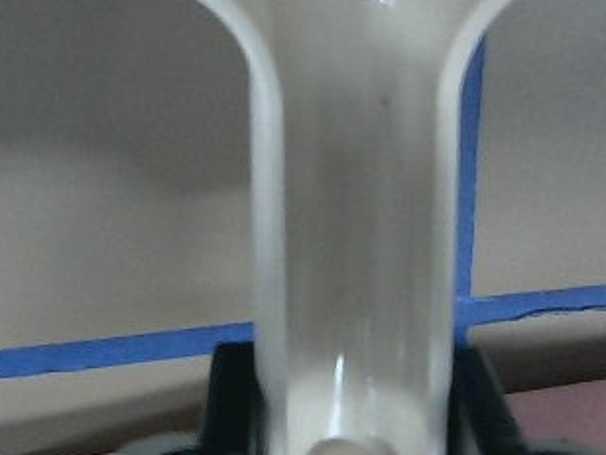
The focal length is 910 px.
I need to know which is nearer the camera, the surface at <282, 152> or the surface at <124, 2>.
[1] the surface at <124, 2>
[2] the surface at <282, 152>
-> 2
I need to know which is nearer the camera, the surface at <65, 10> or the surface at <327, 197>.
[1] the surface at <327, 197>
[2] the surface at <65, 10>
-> 1
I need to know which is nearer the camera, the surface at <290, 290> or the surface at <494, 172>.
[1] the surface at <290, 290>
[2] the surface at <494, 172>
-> 1
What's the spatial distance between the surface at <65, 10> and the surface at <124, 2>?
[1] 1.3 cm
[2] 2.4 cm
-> 1
